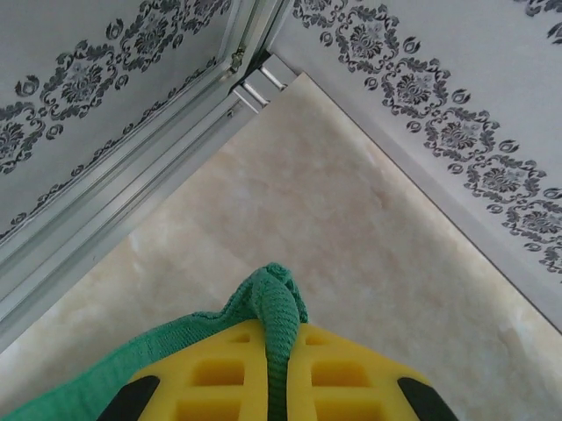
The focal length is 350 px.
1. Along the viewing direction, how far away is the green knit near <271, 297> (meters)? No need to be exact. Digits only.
0.09
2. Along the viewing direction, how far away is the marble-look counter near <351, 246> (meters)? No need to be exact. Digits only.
0.33
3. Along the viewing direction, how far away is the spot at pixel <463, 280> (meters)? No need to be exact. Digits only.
0.37
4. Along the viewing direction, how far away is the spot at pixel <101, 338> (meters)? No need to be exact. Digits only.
0.25
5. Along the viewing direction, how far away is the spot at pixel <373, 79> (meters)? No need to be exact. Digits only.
0.32
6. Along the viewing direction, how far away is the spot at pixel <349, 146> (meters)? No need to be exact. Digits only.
0.36
